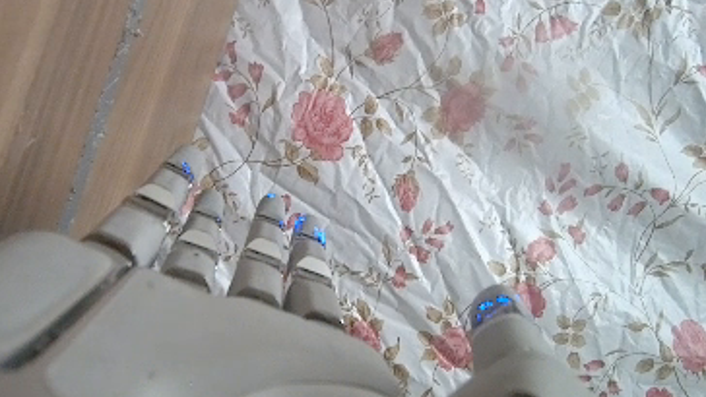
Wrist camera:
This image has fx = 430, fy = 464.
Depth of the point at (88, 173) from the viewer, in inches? 9.7 inches
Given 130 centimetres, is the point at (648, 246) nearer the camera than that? Yes
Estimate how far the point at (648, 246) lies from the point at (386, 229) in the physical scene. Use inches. 13.4 inches
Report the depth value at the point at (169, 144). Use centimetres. 40.3 centimetres
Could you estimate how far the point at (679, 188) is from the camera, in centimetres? 60.6 centimetres
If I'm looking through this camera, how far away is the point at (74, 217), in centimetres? 24.7 centimetres
